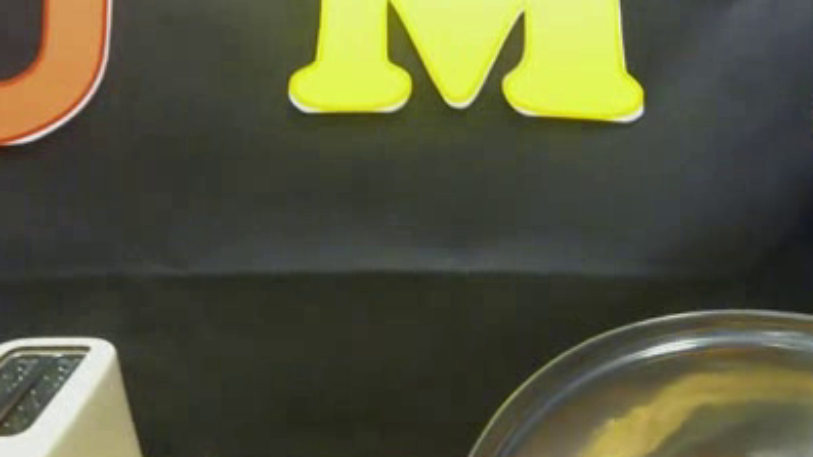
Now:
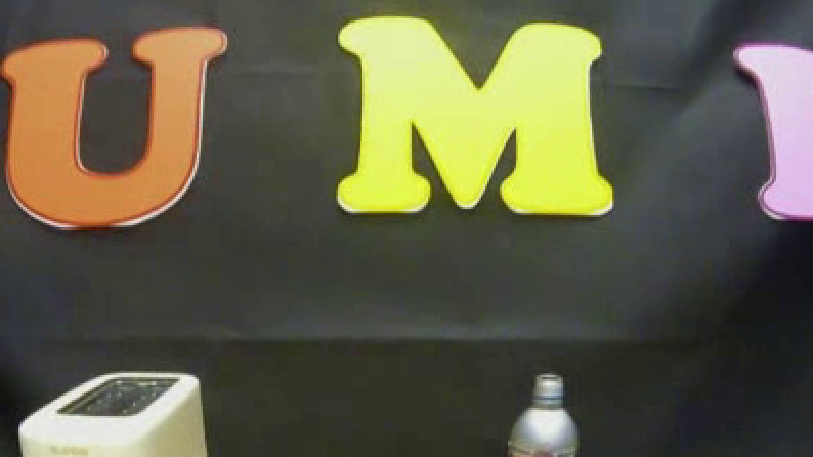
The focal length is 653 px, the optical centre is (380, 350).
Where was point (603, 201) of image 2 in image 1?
[631, 105]
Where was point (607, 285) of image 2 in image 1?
[631, 209]
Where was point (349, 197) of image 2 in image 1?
[304, 94]
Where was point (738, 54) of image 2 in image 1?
out of view
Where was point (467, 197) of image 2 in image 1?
[460, 94]
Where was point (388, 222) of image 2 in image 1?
[355, 124]
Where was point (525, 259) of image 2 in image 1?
[530, 173]
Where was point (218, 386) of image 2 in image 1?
[144, 340]
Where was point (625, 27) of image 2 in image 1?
out of view
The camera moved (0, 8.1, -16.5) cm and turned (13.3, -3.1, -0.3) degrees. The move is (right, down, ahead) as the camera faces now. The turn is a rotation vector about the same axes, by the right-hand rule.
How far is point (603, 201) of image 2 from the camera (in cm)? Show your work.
Same point in image 1: (631, 105)
Lens distortion: too large to triangulate
Depth: about 79.3 cm
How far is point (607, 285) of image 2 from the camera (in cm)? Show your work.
Same point in image 1: (631, 209)
Lens distortion: too large to triangulate
Depth: about 79.8 cm
